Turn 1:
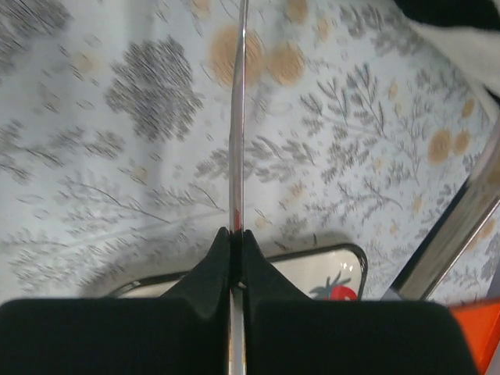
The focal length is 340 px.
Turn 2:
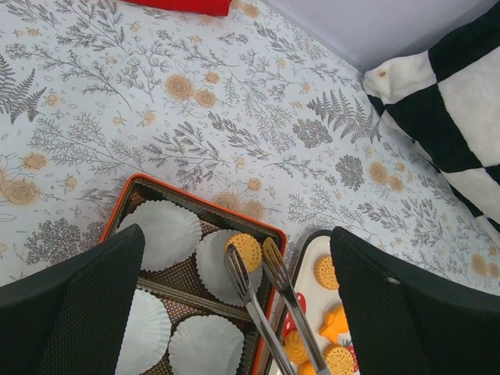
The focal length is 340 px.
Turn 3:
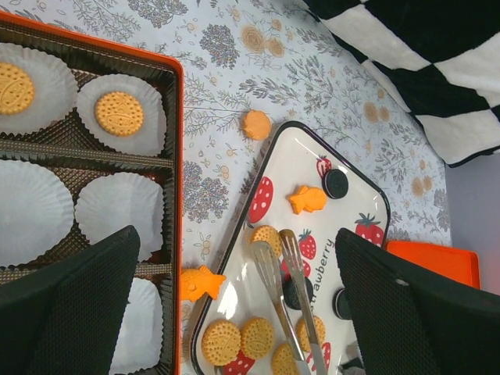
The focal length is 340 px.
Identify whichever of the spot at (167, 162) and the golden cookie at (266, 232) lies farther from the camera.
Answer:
The golden cookie at (266, 232) is further.
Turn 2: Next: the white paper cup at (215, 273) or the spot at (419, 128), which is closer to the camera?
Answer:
The white paper cup at (215, 273) is closest.
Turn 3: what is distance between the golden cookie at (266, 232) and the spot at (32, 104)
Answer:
Roughly 0.288 m.
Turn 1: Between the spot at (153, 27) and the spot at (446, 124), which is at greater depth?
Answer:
Looks like the spot at (446, 124).
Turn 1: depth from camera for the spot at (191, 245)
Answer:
It's 0.253 m away.
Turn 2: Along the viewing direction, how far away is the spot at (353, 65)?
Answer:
About 0.637 m.
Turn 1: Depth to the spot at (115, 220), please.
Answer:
0.219 m, roughly.
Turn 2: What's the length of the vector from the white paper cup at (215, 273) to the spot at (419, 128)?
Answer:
approx 0.419 m
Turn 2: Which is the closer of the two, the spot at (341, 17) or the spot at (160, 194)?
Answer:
Closer: the spot at (160, 194)
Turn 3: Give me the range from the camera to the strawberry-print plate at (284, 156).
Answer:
Close to 0.479 m.
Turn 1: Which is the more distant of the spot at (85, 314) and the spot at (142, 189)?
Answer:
The spot at (142, 189) is the more distant one.
